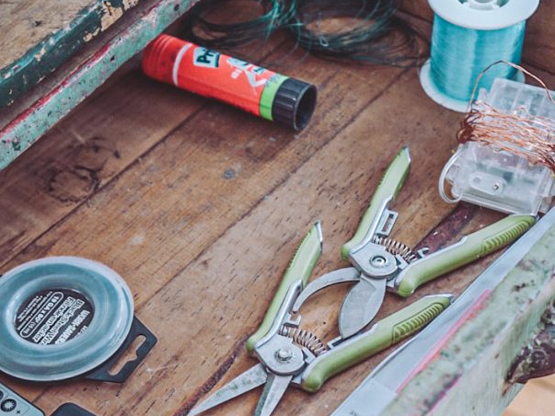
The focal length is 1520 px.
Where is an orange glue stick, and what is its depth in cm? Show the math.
Location: (231, 81)
Edges: (144, 51), (314, 109)
Apparent size = sqrt((314 - 144)^2 + (109 - 51)^2) = 180 px
True size ≈ 11.3 cm
Distance from the camera = focal length * true size / apparent size = 1520 * 11.3 / 180 = 95.4 cm
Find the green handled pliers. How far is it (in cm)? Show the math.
Location: (306, 347)
Edges: (189, 414), (450, 295)
Apparent size = sqrt((450 - 189)^2 + (414 - 295)^2) = 287 px
True size ≈ 15.4 cm
Distance from the camera = focal length * true size / apparent size = 1520 * 15.4 / 287 = 81.6 cm
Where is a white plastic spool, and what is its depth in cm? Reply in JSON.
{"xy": [478, 8], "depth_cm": 90.4}
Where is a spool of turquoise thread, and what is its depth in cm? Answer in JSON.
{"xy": [474, 28], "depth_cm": 88.9}
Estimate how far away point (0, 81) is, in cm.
80.4
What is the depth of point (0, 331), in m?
0.835
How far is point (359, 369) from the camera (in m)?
0.817
